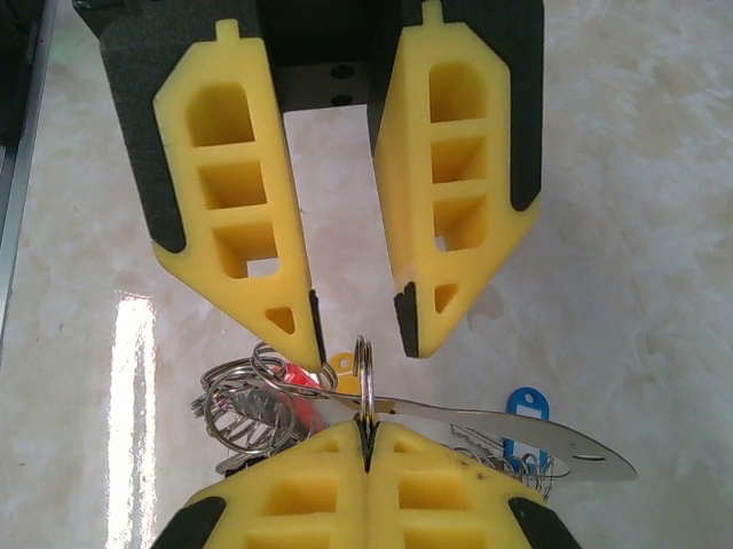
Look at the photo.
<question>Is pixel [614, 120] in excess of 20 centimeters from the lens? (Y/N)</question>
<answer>Y.</answer>
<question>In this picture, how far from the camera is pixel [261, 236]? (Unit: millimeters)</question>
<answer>88 millimeters.</answer>
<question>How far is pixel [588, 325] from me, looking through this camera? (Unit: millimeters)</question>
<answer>277 millimeters.</answer>
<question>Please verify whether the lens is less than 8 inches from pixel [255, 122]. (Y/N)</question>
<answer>Y.</answer>
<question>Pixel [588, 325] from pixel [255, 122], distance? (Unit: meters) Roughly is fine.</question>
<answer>0.26 meters.</answer>
